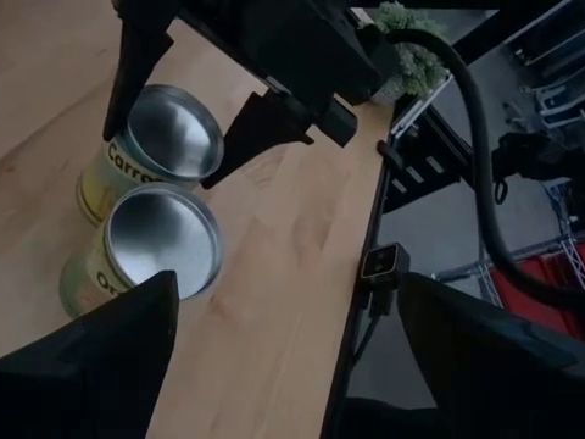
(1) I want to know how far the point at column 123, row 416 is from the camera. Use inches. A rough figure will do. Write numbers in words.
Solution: Three inches
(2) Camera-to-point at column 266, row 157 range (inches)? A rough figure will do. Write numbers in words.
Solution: Eighteen inches
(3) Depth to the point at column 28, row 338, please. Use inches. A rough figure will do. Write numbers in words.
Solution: Nine inches
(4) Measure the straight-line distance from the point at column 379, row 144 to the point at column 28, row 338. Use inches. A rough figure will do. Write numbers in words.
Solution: Twenty-two inches
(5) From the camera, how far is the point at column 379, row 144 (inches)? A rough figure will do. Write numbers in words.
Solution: Twenty-five inches
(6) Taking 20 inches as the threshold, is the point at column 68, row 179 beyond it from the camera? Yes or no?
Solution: No
